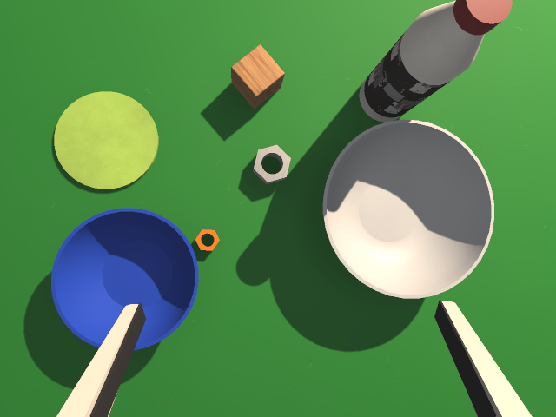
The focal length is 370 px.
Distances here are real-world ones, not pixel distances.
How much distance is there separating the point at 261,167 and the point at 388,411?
0.884 feet

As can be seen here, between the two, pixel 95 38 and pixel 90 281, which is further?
pixel 95 38

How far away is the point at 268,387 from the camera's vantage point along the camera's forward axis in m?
0.353

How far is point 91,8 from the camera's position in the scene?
35.8 centimetres

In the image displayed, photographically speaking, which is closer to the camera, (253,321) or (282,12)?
(253,321)

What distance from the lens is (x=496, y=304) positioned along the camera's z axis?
384 millimetres

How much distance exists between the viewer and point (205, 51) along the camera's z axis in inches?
14.47

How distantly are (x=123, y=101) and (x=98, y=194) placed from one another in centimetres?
9.1

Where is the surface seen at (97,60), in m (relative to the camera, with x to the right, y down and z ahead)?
(-0.173, -0.142, 0.356)

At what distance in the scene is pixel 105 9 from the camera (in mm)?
359

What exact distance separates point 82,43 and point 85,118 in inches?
2.93

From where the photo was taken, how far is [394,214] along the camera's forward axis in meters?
0.374

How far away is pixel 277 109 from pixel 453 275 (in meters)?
0.229

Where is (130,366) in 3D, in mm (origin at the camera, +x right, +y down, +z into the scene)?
(-135, 145, 341)

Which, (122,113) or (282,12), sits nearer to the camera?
(122,113)

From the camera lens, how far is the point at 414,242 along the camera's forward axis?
14.68 inches

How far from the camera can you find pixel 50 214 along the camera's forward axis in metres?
0.342
